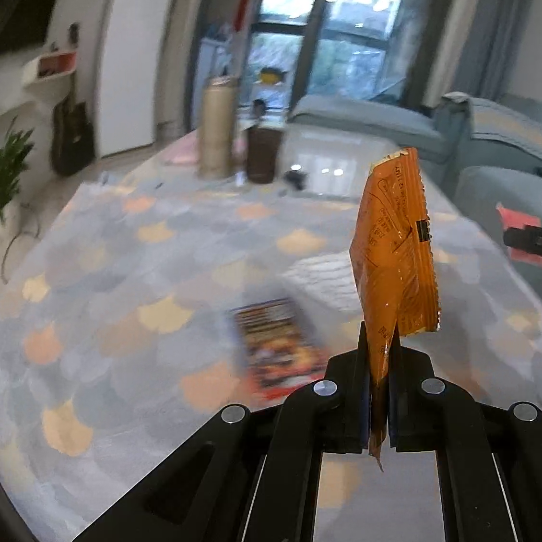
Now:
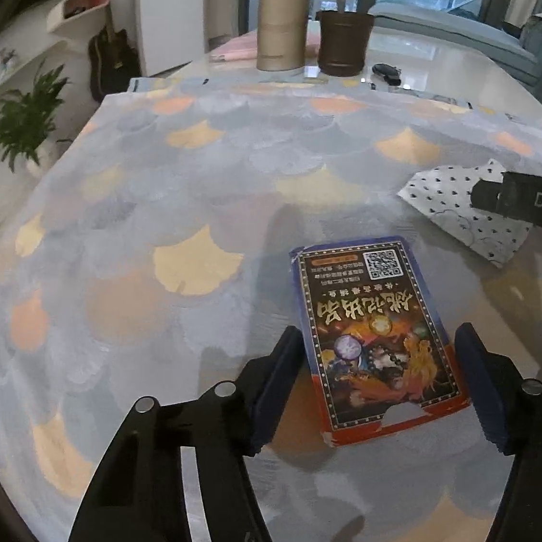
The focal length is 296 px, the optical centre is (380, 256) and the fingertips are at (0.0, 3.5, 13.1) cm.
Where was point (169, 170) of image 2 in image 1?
[142, 257]
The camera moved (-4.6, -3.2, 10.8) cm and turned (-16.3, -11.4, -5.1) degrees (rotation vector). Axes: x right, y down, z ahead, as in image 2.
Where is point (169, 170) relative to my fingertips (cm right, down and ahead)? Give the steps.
Same point in image 1: (142, 257)
Lens distortion: too large to triangulate
Depth ≈ 17.8 cm
Right of the camera ≈ -16.2 cm
Down from the camera ≈ -6.6 cm
Offset = (right, down, depth) - fingertips = (-16.2, -6.6, 17.8) - (0.0, 3.5, 13.1) = (-16.2, -10.1, 4.7) cm
Is that point where the fingertips would close? no
